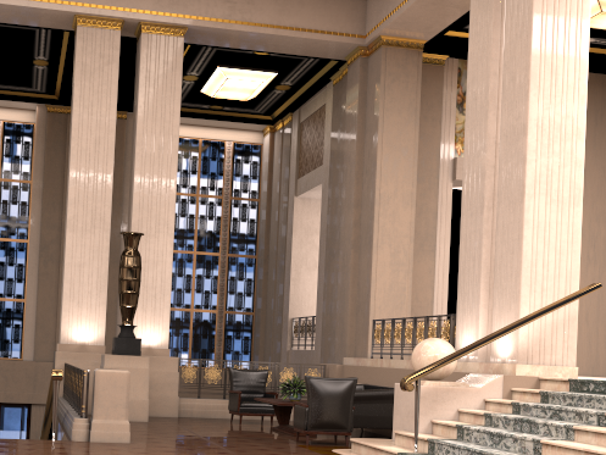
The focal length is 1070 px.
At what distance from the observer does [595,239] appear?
19.4m

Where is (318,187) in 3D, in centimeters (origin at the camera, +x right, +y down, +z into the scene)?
(31, -79, 2161)

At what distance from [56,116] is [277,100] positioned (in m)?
4.94

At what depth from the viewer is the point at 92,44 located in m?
17.5

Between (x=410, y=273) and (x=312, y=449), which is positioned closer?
(x=312, y=449)

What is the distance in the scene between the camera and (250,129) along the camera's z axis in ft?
83.9

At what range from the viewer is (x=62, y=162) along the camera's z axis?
78.0 feet

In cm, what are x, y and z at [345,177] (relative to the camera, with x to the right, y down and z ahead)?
(73, -85, 1886)

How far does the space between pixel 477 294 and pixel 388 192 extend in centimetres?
500

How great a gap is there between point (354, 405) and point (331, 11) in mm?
7335

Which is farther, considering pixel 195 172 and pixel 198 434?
pixel 195 172

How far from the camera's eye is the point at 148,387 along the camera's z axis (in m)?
15.5

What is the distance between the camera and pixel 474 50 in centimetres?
1373

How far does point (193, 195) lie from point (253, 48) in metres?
6.80

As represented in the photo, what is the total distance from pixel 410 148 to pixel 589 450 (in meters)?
10.1

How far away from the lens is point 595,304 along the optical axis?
19.3 m

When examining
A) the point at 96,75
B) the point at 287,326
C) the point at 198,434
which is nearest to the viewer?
the point at 198,434

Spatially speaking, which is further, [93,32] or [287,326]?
[287,326]

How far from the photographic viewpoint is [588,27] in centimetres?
1242

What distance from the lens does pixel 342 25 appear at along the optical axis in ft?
60.4

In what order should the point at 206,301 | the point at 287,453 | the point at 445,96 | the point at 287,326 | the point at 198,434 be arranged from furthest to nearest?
the point at 206,301, the point at 287,326, the point at 445,96, the point at 198,434, the point at 287,453

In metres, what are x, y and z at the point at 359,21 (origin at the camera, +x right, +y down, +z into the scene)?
(0.92, -3.43, 18.49)

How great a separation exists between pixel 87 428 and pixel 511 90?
242 inches
